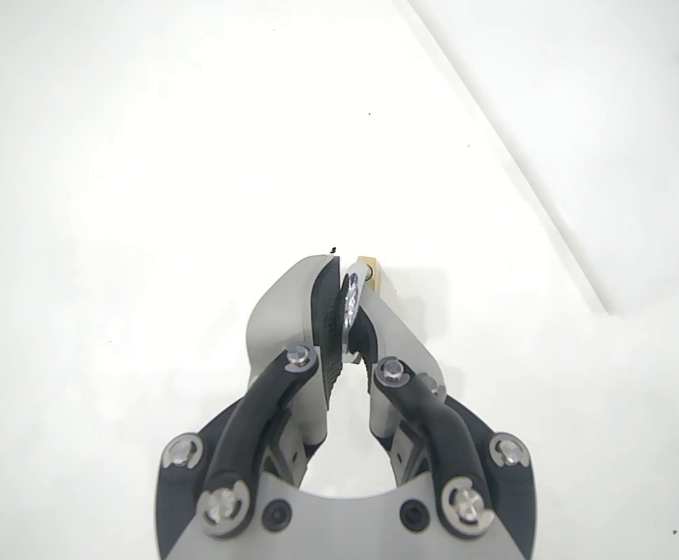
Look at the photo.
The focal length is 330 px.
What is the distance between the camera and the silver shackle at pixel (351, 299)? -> 11.8 cm.
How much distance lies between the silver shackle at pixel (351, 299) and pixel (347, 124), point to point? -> 9.9 cm.
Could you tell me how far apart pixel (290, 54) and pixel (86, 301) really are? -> 17.3 cm.
